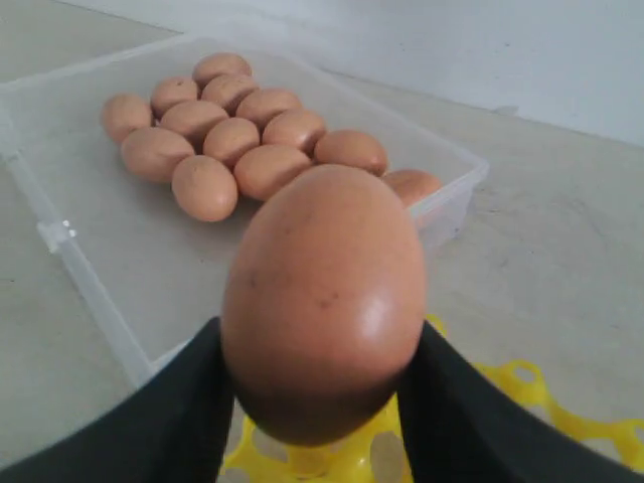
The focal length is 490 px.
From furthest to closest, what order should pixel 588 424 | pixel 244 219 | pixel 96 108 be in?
pixel 96 108
pixel 244 219
pixel 588 424

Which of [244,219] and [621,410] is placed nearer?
[621,410]

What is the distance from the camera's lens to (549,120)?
460 millimetres

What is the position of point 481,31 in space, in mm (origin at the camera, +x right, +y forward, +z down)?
(142, 442, -168)

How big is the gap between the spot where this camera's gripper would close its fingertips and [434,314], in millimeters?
201

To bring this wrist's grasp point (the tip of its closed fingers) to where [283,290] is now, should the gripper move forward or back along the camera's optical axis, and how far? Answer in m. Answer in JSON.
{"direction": "back", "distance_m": 0.029}

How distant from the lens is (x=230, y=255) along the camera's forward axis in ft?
1.146

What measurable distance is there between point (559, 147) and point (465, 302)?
205 mm

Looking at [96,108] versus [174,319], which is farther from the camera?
[96,108]

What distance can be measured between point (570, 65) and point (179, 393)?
1.455 feet

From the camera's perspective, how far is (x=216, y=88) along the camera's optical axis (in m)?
0.431

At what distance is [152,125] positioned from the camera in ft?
1.333

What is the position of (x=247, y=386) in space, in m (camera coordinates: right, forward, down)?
(-0.014, 0.094, 0.031)

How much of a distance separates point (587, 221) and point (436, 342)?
1.037 feet

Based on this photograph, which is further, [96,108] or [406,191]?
[96,108]

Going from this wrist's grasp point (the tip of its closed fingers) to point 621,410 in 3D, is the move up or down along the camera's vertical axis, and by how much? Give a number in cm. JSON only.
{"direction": "down", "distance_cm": 6.7}

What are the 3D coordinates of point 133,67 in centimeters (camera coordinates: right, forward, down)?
(-16.8, 44.8, -13.7)

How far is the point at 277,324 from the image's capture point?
9.0 centimetres

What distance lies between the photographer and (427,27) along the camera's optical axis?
1.522ft

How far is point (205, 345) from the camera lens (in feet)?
0.334

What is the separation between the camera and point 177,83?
1.408 feet

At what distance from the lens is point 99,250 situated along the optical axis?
0.355 metres

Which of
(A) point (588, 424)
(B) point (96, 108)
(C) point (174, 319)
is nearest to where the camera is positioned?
(A) point (588, 424)

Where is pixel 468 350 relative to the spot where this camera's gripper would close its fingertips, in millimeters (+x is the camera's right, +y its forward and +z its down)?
(87, 170, 44)

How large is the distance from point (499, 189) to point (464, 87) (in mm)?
134

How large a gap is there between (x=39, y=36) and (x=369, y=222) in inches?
26.36

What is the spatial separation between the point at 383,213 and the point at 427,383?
3.5 cm
